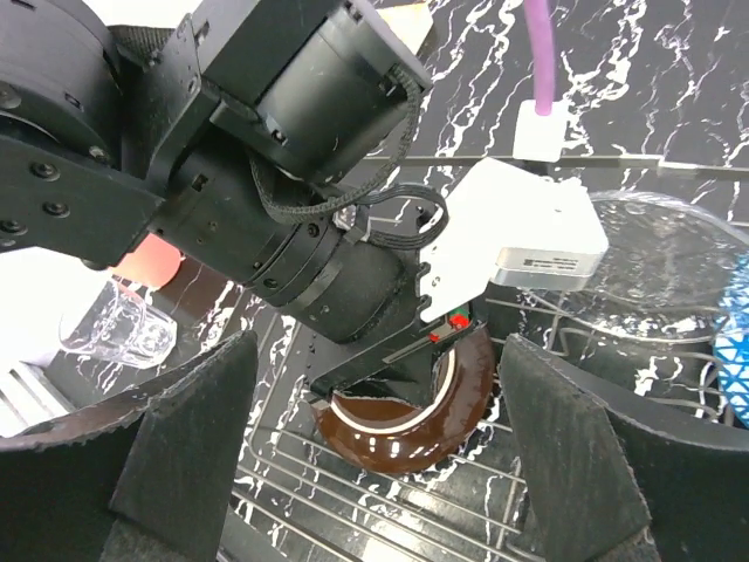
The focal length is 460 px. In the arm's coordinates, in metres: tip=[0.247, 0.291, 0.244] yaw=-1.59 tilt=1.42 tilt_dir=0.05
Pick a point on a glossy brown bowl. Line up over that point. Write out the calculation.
Glossy brown bowl: pixel (386, 436)
Spot straight below the gripper: (511, 458)
Gap right in the picture ≈ -0.079 m
Gap up in the picture ≈ 0.015 m
Picture right, in the arm's axes = (cos(yaw), sin(yaw)) = (cos(-1.59), sin(-1.59)) = (-0.019, -1.000)
Picture up, in the arm's axes = (-sin(yaw), cos(yaw)) = (1.000, -0.019)
Move = gap right · picture right + gap up · picture up = -0.079 · (-0.019, -1.000) + 0.015 · (1.000, -0.019) = (0.017, 0.079) m
Goal = tip + move = (0.247, 0.291) + (0.017, 0.079) = (0.264, 0.370) m
Distance to move = √(0.017² + 0.079²) = 0.081 m
Already lined up (within 0.02 m)? 0.081 ≥ 0.02, so no
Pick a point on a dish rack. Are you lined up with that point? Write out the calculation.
Dish rack: pixel (323, 509)
Spot straight below the gripper: (511, 458)
Gap right in the picture ≈ -0.152 m
Gap up in the picture ≈ -0.029 m
Picture right, in the arm's axes = (cos(yaw), sin(yaw)) = (cos(-1.59), sin(-1.59)) = (-0.019, -1.000)
Picture up, in the arm's axes = (-sin(yaw), cos(yaw)) = (1.000, -0.019)
Move = gap right · picture right + gap up · picture up = -0.152 · (-0.019, -1.000) + (-0.029) · (1.000, -0.019) = (-0.026, 0.153) m
Goal = tip + move = (0.247, 0.291) + (-0.026, 0.153) = (0.221, 0.444) m
Distance to move = √((-0.026)² + 0.153²) = 0.155 m
Lined up (within 0.02 m)? 0.155 ≥ 0.02, so no
